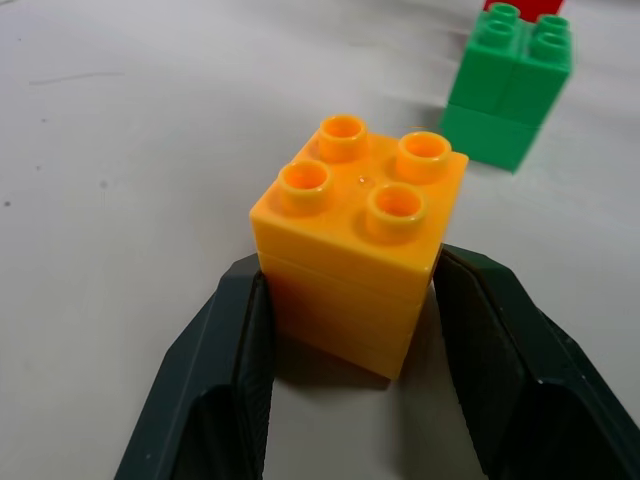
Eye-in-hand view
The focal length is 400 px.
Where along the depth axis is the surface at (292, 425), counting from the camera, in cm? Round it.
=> That's 8 cm.
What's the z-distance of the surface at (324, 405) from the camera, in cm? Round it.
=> Approximately 9 cm.
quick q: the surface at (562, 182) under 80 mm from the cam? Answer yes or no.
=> No
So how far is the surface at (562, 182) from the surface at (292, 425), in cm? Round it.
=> They're about 13 cm apart.
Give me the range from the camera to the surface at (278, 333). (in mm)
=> 96 mm from the camera.
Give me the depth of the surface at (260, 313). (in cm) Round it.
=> Looks like 8 cm.
